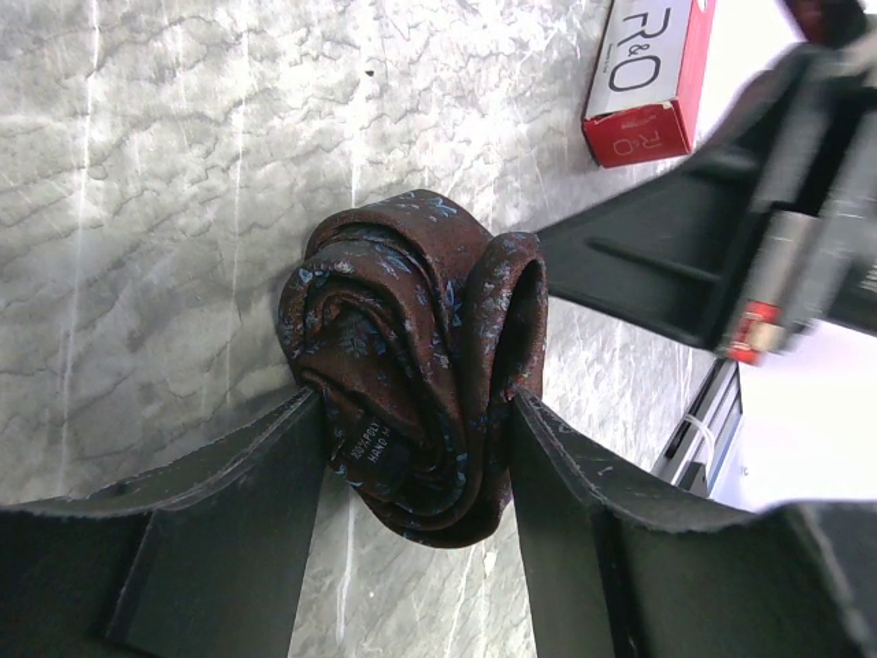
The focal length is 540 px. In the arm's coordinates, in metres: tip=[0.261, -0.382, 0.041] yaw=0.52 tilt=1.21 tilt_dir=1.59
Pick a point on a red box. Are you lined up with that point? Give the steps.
Red box: pixel (644, 99)
Where the gripper would land if lowered vertically: (415, 396)
Error right in the image ≈ 0.156 m
Error up in the image ≈ 0.147 m
Image right, in the arm's axes = (cos(yaw), sin(yaw)) = (cos(0.52), sin(0.52)) = (0.868, 0.497)
Image up, in the arm's axes = (-sin(yaw), cos(yaw)) = (-0.497, 0.868)
Move = error right × image right + error up × image up = 0.156 × (0.868, 0.497) + 0.147 × (-0.497, 0.868) = (0.062, 0.205) m
Target = tip + move = (0.261, -0.382) + (0.062, 0.205) = (0.323, -0.177) m
Distance to move = √(0.062² + 0.205²) = 0.214 m
Lined up (within 0.02 m)? 0.214 ≥ 0.02, so no
